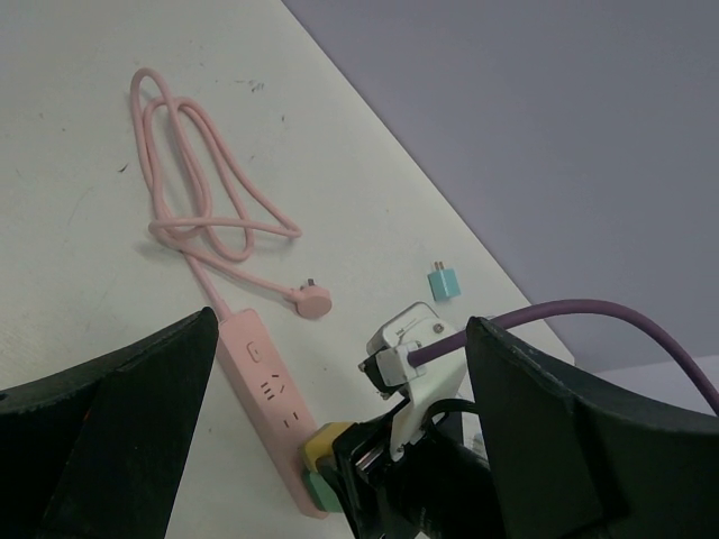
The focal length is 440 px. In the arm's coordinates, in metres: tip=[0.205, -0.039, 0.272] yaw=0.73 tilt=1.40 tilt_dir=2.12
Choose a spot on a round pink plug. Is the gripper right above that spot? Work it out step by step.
Round pink plug: pixel (311, 299)
Going straight down, the gripper lands at: (94, 402)
Error right in the picture ≈ 0.172 m
Error up in the picture ≈ 0.122 m
Picture right, in the arm's axes = (cos(yaw), sin(yaw)) = (cos(0.73), sin(0.73)) = (0.745, 0.667)
Picture up, in the arm's axes = (-sin(yaw), cos(yaw)) = (-0.667, 0.745)
Move = error right × picture right + error up × picture up = 0.172 × (0.745, 0.667) + 0.122 × (-0.667, 0.745) = (0.047, 0.206) m
Goal = tip + move = (0.205, -0.039) + (0.047, 0.206) = (0.252, 0.167) m
Length of the move = √(0.047² + 0.206²) = 0.211 m
Lined up (within 0.02 m)? 0.211 ≥ 0.02, so no
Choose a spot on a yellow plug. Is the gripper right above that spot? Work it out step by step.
Yellow plug: pixel (321, 444)
Going straight down, the gripper lands at: (94, 402)
Error right in the picture ≈ 0.152 m
Error up in the picture ≈ -0.023 m
Picture right, in the arm's axes = (cos(yaw), sin(yaw)) = (cos(0.73), sin(0.73)) = (0.745, 0.667)
Picture up, in the arm's axes = (-sin(yaw), cos(yaw)) = (-0.667, 0.745)
Move = error right × picture right + error up × picture up = 0.152 × (0.745, 0.667) + (-0.023) × (-0.667, 0.745) = (0.129, 0.084) m
Goal = tip + move = (0.205, -0.039) + (0.129, 0.084) = (0.334, 0.045) m
Length of the move = √(0.129² + 0.084²) = 0.154 m
Lined up (within 0.02 m)? 0.154 ≥ 0.02, so no
